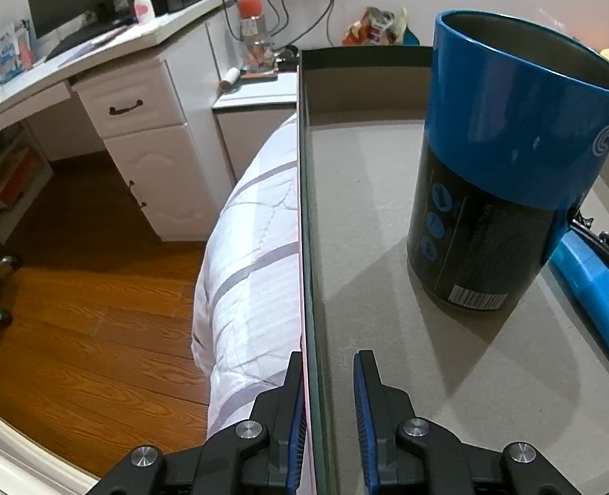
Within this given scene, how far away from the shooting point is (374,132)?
225 millimetres

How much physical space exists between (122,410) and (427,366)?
36.09 inches

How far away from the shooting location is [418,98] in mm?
230

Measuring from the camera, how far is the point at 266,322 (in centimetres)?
14.5

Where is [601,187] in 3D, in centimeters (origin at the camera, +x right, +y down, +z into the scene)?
(20.9, -4.8, 17.6)

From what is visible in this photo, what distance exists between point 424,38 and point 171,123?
0.80 meters

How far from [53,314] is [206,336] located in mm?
1118

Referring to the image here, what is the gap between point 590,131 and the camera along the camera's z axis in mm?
59

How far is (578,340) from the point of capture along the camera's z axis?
0.12m

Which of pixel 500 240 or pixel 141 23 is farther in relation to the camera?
pixel 141 23

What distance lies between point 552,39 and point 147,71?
77.2 cm

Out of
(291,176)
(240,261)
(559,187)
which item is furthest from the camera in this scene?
(291,176)

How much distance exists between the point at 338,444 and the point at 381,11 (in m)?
1.08

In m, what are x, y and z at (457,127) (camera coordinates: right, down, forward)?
(0.041, -0.033, 0.083)

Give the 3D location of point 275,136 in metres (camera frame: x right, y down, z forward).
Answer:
(-0.023, -0.083, 0.251)

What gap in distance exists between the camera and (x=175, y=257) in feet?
3.48

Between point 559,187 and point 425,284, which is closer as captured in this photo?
point 559,187

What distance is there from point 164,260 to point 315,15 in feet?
3.03

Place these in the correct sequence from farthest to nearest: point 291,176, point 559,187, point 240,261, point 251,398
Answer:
point 291,176 > point 240,261 > point 251,398 > point 559,187

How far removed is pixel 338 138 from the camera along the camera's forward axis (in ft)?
0.73

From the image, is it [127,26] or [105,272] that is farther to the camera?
[105,272]

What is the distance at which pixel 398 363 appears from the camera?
0.13m

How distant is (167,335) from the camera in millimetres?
888
